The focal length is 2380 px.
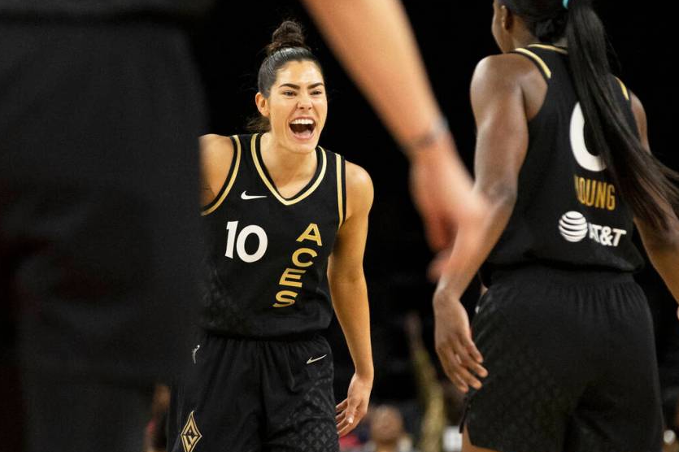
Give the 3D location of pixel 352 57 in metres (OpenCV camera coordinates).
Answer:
(0.02, -0.22, 3.09)

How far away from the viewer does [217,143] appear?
28.7ft

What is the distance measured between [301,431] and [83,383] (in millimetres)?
5527

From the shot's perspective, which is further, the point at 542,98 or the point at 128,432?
the point at 542,98

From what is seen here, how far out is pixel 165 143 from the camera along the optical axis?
2941 mm

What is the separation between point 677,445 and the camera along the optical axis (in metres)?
17.9

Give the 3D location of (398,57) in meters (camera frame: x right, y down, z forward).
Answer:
(0.08, -0.22, 3.07)

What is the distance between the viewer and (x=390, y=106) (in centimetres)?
312

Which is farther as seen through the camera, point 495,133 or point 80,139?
point 495,133

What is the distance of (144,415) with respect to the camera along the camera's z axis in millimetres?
3002

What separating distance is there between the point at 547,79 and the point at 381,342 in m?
19.4

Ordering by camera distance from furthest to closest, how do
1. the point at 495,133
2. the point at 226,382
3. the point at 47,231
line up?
the point at 226,382 → the point at 495,133 → the point at 47,231

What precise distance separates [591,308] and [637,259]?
407 millimetres

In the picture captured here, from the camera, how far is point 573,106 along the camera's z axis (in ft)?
23.6

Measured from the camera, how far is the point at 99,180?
2.84 meters

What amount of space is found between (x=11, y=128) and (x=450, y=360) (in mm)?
3814

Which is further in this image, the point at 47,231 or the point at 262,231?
the point at 262,231

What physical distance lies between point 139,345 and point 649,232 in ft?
15.8

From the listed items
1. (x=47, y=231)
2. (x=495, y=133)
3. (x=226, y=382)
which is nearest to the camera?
(x=47, y=231)

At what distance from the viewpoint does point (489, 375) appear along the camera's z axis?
23.2ft

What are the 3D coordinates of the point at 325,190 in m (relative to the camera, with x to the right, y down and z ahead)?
(-0.05, -0.13, 8.90)

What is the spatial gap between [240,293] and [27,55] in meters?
5.54

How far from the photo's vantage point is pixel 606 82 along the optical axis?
7.26 m
